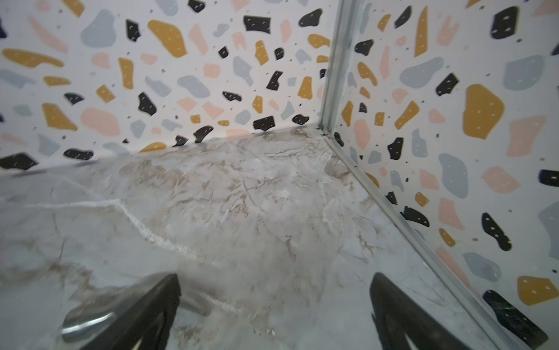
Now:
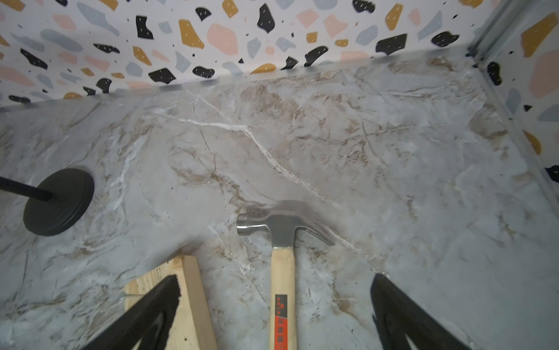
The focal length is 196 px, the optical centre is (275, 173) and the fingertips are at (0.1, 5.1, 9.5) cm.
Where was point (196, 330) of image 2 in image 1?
out of view
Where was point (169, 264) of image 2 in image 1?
out of view
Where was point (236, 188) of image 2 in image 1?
[87, 275]
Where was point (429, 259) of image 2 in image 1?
[311, 296]
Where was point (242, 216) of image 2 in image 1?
[74, 311]
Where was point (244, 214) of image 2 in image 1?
[81, 306]
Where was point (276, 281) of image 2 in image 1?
out of view
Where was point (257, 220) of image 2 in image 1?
[100, 311]
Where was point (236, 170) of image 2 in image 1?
[93, 252]
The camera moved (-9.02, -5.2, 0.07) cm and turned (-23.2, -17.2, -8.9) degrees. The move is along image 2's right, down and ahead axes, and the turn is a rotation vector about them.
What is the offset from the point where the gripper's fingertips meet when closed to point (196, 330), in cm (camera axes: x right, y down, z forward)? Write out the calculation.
Match in image 1: out of view, so can't triangulate
Depth by eye ~ 21.4 cm
Right of the camera ~ -8.5 cm
Down from the camera ~ 15.9 cm
From the fingertips = (right, down, depth) - fingertips = (-8.5, 15.9, 21.4) - (0.1, 5.1, 9.5) = (-8.6, 10.8, 11.9) cm
Between the fingers? no
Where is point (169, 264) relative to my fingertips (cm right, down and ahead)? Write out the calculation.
Match in image 1: out of view, so can't triangulate
Depth by eye ~ 24.4 cm
Right of the camera ~ -13.1 cm
Down from the camera ~ 10.5 cm
From the fingertips = (right, down, depth) - fingertips = (-13.1, 10.5, 24.4) - (0.1, 5.1, 9.5) = (-13.2, 5.4, 14.9) cm
Between the fingers? no
